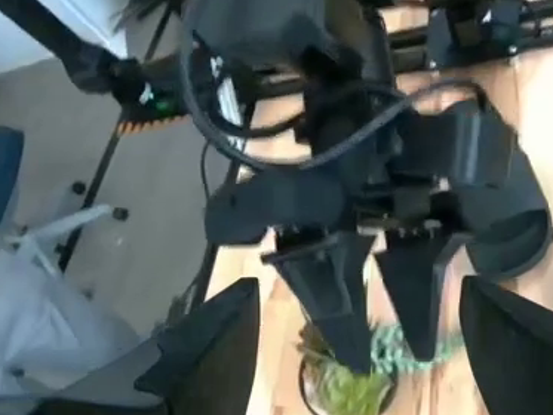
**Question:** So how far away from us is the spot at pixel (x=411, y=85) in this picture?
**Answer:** 69.4 centimeters.

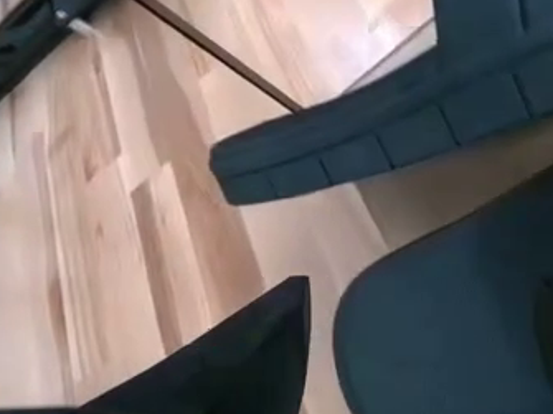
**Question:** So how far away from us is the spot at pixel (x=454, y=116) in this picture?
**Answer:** 15.4 centimeters.

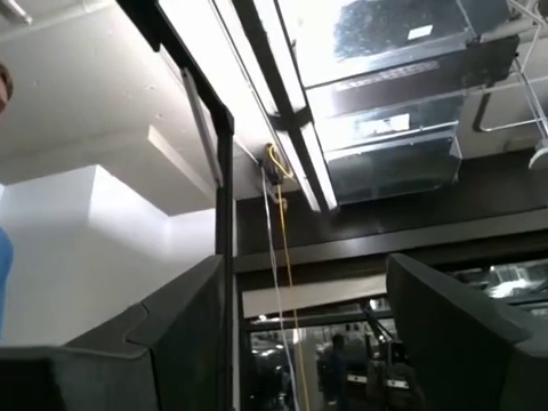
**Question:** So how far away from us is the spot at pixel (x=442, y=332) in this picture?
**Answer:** 7.7 centimeters.

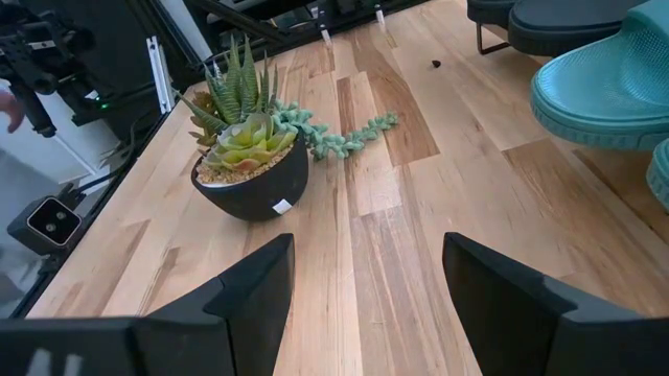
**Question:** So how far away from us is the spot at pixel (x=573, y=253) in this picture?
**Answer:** 20.1 centimeters.

